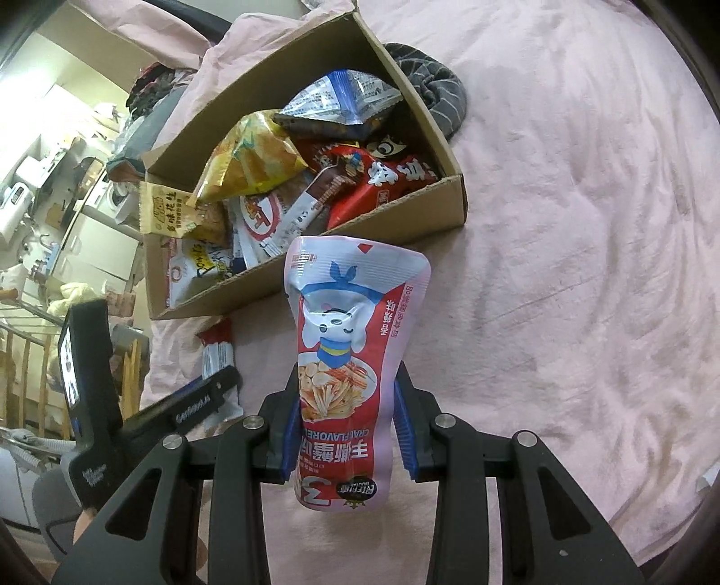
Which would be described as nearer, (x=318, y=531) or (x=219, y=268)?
(x=318, y=531)

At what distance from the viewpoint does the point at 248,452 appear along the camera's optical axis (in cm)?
6.4

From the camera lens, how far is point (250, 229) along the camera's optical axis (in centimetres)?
20.9

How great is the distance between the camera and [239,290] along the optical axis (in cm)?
20.2

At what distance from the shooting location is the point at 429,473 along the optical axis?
0.207ft

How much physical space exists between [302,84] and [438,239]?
0.635 feet

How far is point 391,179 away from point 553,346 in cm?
14.3

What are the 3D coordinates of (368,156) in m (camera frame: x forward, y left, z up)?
(0.165, -0.013, 0.094)

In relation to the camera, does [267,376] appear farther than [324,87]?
Yes

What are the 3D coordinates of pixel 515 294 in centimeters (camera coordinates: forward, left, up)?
(15.4, -10.6, 0.3)

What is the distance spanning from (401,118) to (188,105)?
614 mm

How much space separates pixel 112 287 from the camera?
175.7cm

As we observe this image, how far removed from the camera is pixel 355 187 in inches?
6.72

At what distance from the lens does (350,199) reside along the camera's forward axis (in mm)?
166

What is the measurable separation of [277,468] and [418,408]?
0.158ft

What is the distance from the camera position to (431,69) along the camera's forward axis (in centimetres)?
20.7

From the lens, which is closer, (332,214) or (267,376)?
(332,214)
